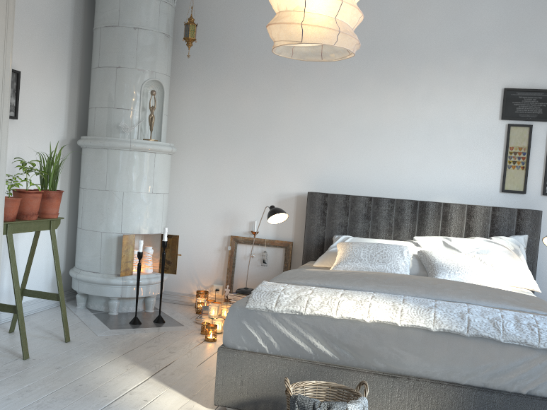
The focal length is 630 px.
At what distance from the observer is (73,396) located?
9.90ft

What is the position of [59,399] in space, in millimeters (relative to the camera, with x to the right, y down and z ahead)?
(-1029, 932, 2962)

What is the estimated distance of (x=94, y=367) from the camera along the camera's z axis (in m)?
3.46

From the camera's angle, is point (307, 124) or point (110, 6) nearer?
point (110, 6)

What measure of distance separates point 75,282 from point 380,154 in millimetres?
2573

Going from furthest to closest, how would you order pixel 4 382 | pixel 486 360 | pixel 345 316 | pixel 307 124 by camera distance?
pixel 307 124
pixel 4 382
pixel 345 316
pixel 486 360

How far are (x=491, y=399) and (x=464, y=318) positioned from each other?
1.14 feet

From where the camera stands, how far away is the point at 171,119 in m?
5.34

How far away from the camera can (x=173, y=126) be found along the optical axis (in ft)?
17.5

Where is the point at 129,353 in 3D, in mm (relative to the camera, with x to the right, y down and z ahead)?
(-881, 909, 3786)

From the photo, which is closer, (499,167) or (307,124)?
(499,167)

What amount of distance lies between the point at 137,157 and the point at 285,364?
236cm

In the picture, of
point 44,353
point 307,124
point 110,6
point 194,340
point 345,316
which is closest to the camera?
point 345,316

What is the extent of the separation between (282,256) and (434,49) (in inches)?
78.5

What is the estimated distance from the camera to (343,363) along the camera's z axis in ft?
9.29

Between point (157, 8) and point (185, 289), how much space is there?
2.31m

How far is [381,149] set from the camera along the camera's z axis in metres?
4.92

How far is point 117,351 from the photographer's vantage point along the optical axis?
381 cm

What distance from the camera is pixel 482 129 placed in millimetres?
4741

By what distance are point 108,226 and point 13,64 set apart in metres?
1.32

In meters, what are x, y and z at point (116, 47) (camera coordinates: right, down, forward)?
(-1.18, -1.19, 4.66)

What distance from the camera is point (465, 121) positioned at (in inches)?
188

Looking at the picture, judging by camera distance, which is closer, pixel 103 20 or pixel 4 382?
pixel 4 382
